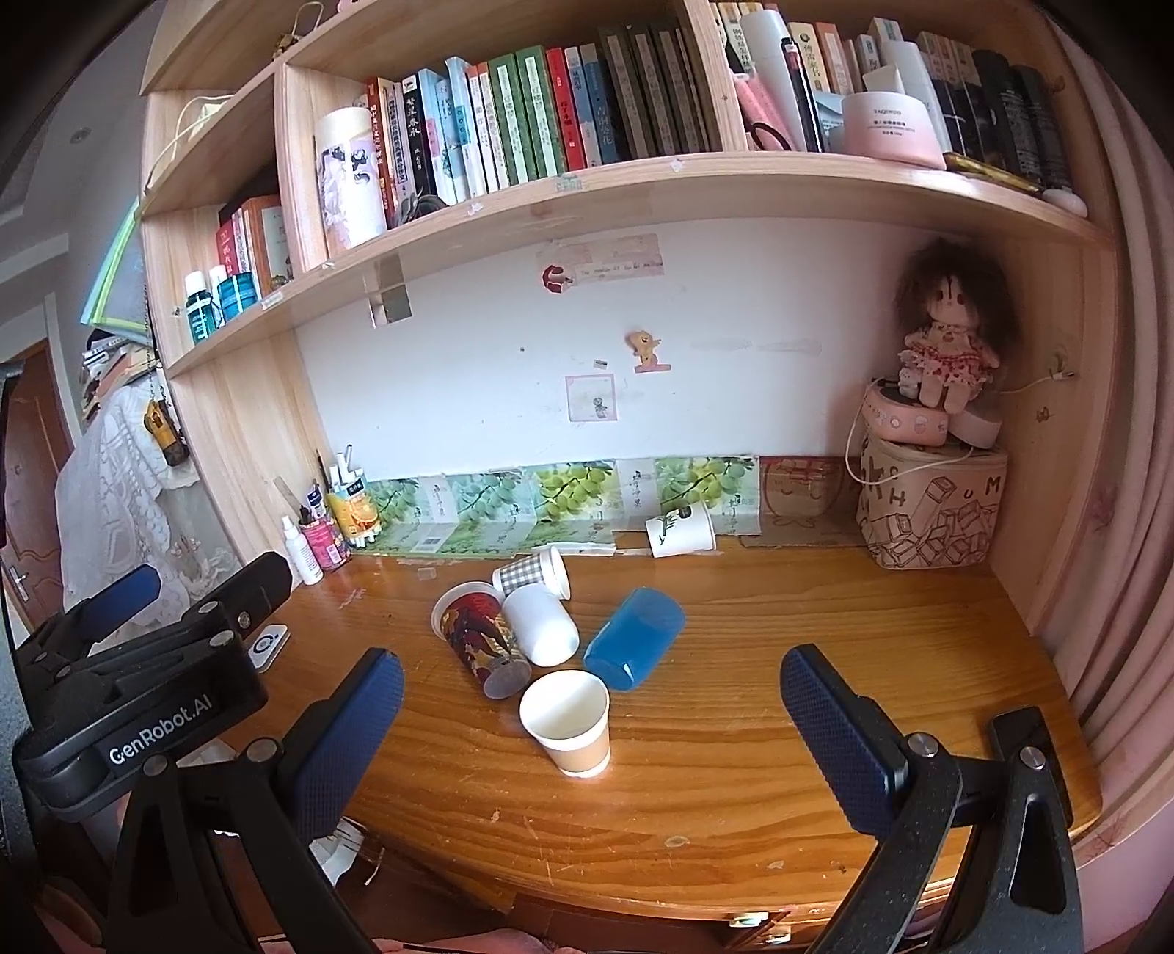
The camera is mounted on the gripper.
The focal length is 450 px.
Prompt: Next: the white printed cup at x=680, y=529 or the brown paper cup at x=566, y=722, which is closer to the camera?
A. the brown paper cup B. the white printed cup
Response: A

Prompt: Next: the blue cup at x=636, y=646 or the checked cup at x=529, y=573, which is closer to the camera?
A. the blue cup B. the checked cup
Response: A

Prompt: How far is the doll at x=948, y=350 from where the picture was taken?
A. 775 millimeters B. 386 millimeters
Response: B

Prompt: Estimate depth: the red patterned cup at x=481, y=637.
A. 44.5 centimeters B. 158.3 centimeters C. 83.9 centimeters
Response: A

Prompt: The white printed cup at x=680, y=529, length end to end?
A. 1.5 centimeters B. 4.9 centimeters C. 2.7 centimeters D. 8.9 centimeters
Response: D

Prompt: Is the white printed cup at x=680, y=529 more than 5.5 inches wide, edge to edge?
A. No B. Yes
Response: A

